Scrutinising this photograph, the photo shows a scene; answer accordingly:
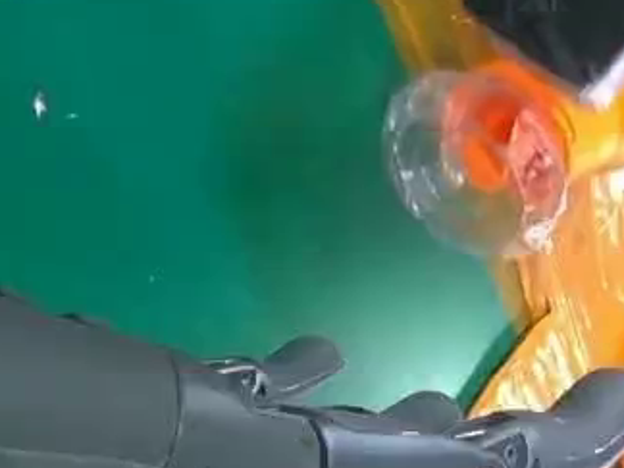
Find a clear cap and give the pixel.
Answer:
[457,160]

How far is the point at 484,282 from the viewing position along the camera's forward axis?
16.43 inches

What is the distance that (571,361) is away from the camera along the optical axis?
1.640ft

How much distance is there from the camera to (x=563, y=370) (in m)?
0.50

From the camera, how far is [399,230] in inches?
13.92
